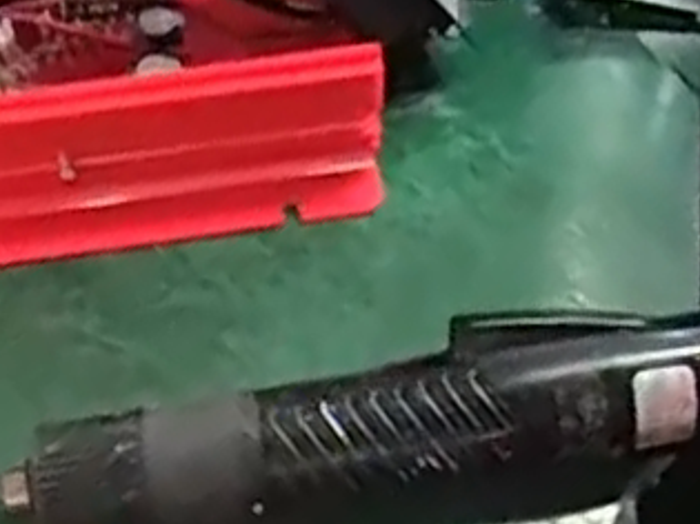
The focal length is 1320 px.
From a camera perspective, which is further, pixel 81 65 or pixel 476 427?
pixel 81 65

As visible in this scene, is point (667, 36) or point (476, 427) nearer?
point (476, 427)

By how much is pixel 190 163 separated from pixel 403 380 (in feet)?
0.347

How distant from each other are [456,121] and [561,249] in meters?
0.055

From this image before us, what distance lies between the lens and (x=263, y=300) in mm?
408

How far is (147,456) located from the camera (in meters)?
0.344

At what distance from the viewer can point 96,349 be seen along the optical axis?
1.303 feet

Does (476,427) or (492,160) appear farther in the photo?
(492,160)

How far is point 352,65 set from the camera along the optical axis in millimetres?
385

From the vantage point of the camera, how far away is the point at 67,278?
407mm

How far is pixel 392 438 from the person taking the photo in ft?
1.147

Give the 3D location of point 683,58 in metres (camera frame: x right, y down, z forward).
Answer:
(0.110, -0.066, 0.450)

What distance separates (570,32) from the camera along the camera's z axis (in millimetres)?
454

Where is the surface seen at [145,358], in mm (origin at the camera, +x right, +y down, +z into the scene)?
(-62, 29, 396)

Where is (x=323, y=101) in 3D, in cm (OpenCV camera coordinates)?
(-0.8, -4.7, 39.4)

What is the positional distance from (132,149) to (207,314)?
0.179 feet

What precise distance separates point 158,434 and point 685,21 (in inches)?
8.74

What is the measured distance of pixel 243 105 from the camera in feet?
1.295

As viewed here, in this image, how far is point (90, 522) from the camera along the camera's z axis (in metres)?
0.344

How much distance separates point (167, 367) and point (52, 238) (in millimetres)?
58

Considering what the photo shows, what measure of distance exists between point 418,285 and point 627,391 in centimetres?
8.1
